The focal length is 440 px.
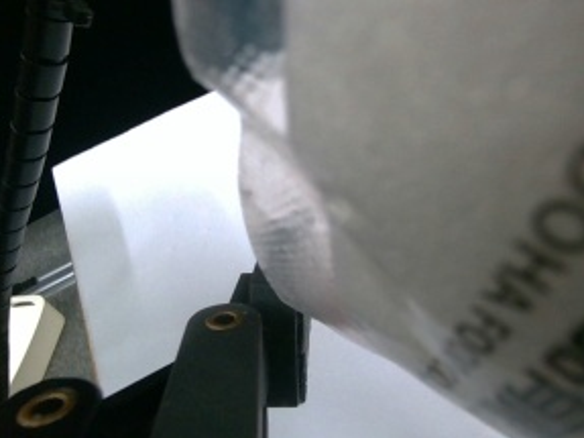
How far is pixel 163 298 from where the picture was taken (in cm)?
26.6

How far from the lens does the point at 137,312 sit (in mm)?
264

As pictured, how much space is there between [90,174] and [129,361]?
173 mm

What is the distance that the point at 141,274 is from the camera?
28.2 cm

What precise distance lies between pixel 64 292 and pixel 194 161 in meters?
1.043

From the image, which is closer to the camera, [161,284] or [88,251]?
[161,284]

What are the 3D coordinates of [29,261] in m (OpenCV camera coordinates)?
(-0.727, 0.120, 1.296)

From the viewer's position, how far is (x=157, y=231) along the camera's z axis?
302mm

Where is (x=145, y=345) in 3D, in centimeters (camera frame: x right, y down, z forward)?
(-7.9, 6.9, 24.9)

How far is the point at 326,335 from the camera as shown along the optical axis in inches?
8.83

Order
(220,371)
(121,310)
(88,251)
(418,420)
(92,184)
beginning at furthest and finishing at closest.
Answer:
1. (92,184)
2. (88,251)
3. (121,310)
4. (418,420)
5. (220,371)

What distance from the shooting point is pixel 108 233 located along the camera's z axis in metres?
0.312

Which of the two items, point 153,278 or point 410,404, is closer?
point 410,404

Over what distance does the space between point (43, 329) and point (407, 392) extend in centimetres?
110.1

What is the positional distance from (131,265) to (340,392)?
15.8 centimetres

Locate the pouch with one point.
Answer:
(515, 188)

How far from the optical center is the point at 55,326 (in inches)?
44.21

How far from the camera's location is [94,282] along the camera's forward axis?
0.943ft
